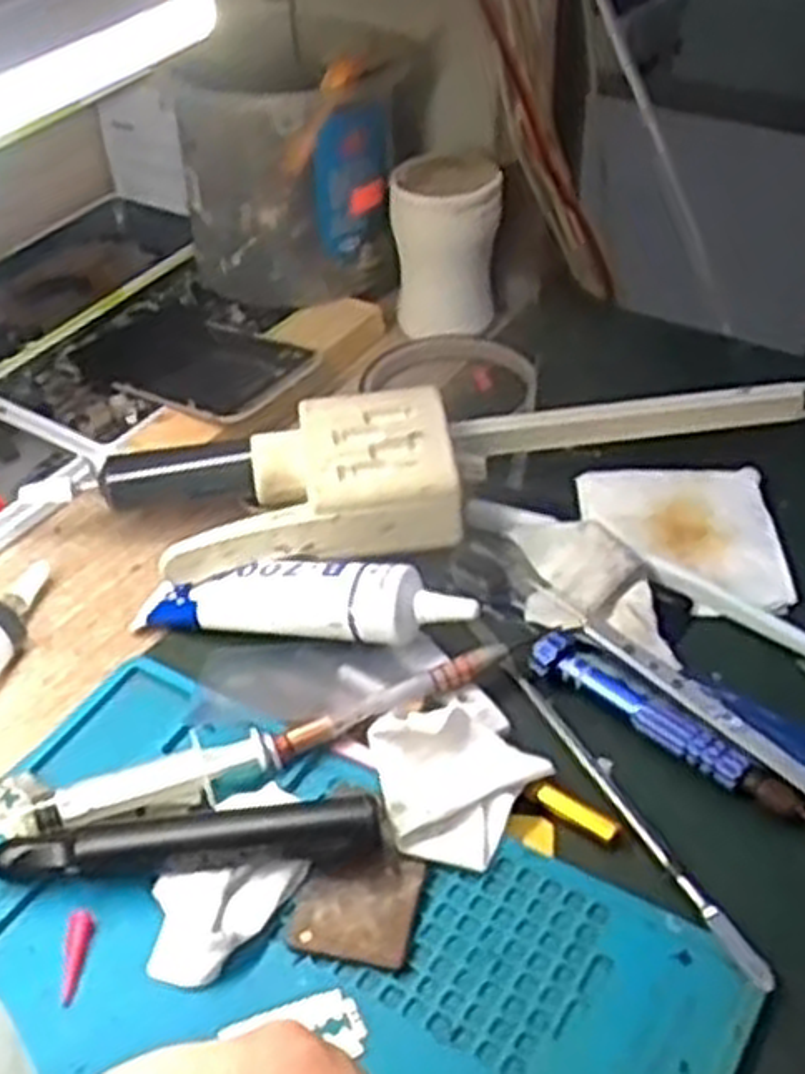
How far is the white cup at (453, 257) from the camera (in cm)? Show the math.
Endpoints: (447, 153), (447, 335)
Physical span ≈ 9.4 cm
Apparent span = 335 - 153 = 182 px
Focal length ≈ 1200 px
Depth = focal length * physical span / apparent span = 1200 * 9.4 / 182 = 62.0 cm
